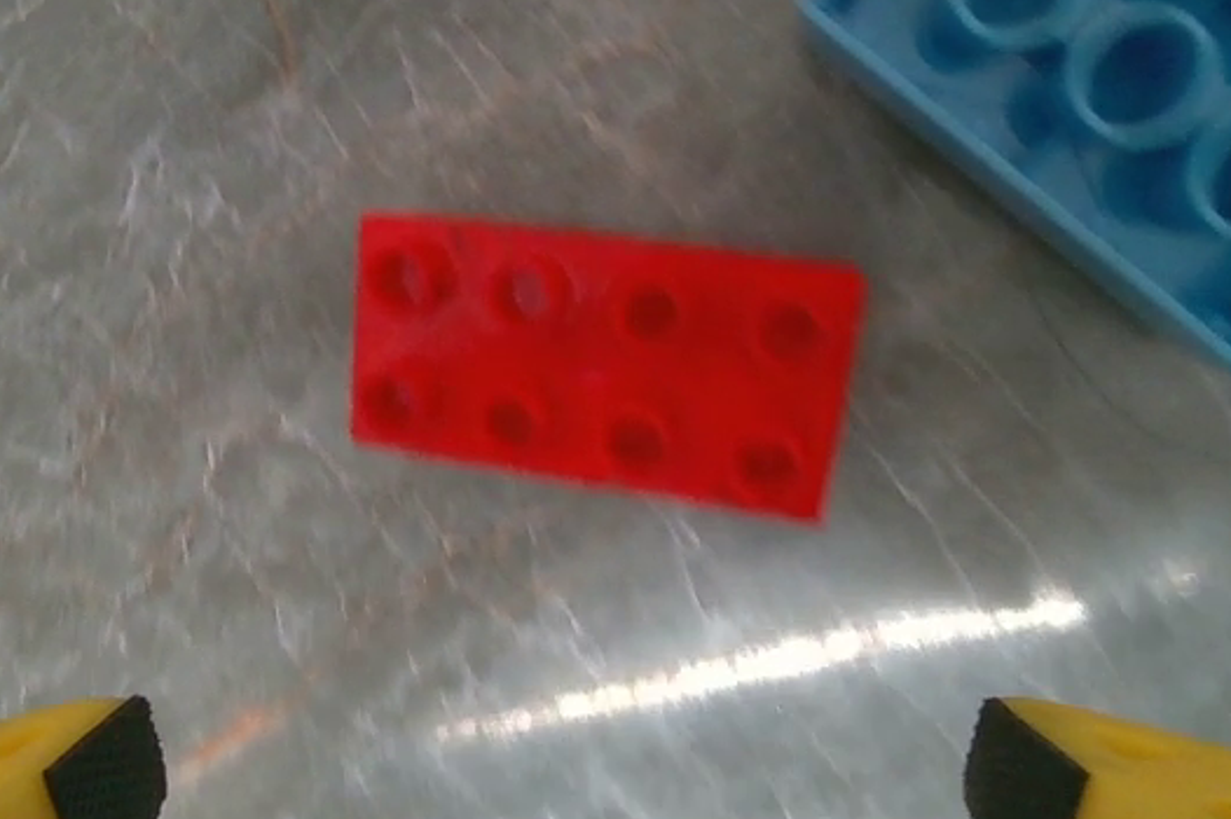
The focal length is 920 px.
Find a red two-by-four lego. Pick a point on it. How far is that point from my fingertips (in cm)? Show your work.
Where the fingertips would meet: pixel (563, 741), depth ≈ 9.3 cm
Red two-by-four lego: pixel (602, 398), depth ≈ 11.5 cm
Forward = object depth - fingertip depth = 11.5 - 9.3 = 2.2 cm
Right of the fingertips ≈ 0.5 cm
Down from the fingertips ≈ -3.5 cm
Total distance = √(forward² + right² + down²) = √(2.2² + 0.5² + (-3.5)²) = 4.2 cm
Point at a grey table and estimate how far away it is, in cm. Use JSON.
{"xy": [85, 195], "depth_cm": 14.9}
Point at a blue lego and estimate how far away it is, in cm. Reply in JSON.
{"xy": [1077, 40], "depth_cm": 9.3}
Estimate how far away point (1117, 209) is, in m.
0.098
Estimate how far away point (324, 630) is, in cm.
15.7
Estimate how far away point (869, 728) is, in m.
0.137
